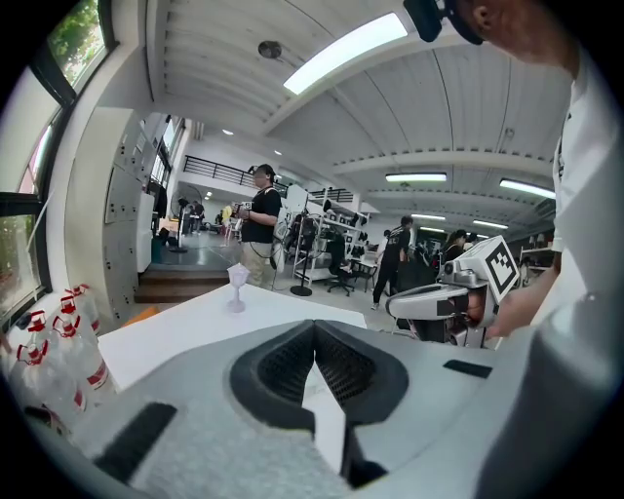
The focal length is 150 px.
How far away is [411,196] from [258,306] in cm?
481.9

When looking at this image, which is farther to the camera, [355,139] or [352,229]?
[352,229]

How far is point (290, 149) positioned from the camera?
109.14 inches

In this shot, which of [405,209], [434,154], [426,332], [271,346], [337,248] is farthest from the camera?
[405,209]

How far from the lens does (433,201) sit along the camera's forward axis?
11.883 feet

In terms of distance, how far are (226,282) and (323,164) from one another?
10.953ft

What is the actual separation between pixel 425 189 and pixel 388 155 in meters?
1.961

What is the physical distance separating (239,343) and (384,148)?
10.691 feet

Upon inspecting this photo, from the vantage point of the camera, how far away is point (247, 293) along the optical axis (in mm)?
681

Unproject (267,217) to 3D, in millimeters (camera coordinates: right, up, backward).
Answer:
(-412, 278, -1342)

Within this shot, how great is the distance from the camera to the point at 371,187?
4243 millimetres

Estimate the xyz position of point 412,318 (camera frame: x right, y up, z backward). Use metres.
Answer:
(0.126, -0.088, -0.151)

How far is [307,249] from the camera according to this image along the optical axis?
326.7cm

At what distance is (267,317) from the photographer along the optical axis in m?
0.534

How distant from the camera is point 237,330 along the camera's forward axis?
41.4 centimetres

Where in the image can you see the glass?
(236, 288)

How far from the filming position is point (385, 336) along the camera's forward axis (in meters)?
0.070
